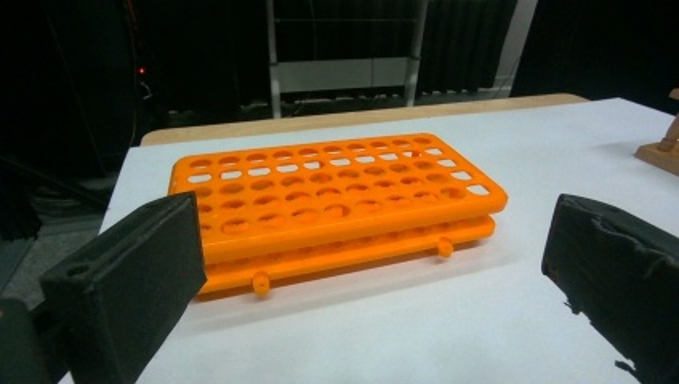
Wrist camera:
- Compared with pixel 109,168, is the orange rack at 337,199 farther from the camera? Answer yes or no.
- No
- Compared with pixel 641,60, is pixel 327,194 farther from the camera? Answer yes or no.
- No
- Compared with pixel 268,200, is pixel 431,44 farther from the camera? Answer yes or no.
- Yes
